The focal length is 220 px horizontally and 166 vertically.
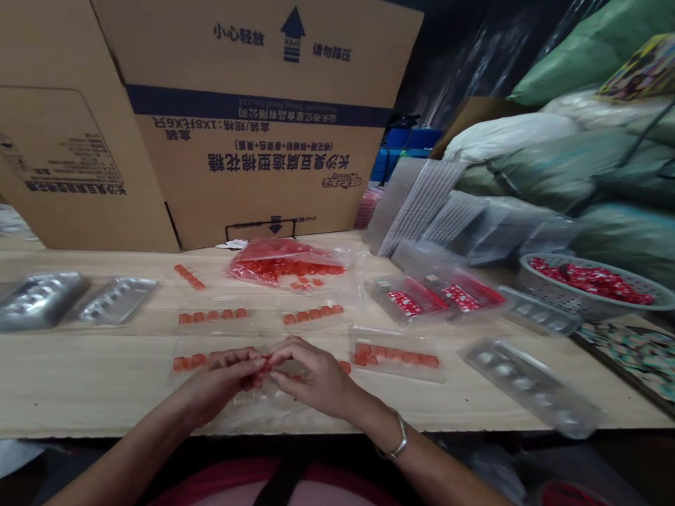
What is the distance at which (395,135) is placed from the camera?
5.413 feet

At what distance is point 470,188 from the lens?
1355mm

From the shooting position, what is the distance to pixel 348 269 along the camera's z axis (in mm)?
662

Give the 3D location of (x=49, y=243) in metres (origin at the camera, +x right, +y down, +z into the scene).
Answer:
(-0.833, -0.039, 0.460)

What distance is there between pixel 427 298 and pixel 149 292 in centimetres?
61.7

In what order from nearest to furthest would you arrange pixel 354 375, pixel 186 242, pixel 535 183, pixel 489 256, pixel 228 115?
pixel 354 375
pixel 228 115
pixel 186 242
pixel 489 256
pixel 535 183

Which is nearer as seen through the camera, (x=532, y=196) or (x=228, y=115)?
(x=228, y=115)

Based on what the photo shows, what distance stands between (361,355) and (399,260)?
439 mm

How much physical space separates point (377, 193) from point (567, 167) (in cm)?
64.0

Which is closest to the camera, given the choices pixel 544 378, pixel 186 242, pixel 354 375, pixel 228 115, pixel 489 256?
pixel 354 375

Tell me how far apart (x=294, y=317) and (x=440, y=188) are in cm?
55.5

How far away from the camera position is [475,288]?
0.576 meters

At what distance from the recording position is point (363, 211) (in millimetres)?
921

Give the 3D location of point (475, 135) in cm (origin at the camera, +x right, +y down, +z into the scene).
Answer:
(61.6, -73.8, 126.8)

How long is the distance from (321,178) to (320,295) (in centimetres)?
45.9

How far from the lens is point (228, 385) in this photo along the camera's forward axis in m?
0.231

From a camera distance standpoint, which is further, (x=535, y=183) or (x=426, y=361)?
(x=535, y=183)

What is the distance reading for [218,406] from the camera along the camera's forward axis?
229 millimetres

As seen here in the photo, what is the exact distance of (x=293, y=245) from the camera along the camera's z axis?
2.107ft

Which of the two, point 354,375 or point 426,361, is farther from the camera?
point 426,361

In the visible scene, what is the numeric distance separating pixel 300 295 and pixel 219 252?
329mm

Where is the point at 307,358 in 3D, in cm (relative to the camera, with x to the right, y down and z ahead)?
(-3.6, 16.3, 25.8)

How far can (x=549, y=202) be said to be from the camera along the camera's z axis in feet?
3.416
